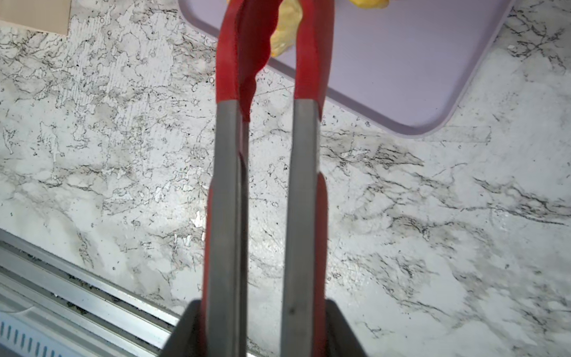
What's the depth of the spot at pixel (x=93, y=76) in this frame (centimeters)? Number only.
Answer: 34.8
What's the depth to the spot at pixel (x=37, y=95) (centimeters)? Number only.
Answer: 36.7
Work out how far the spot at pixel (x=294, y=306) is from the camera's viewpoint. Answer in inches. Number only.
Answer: 3.2
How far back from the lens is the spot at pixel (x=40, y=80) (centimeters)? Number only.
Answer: 36.3
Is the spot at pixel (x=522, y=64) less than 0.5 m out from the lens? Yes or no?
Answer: yes
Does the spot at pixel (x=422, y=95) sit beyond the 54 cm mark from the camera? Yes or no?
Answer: no
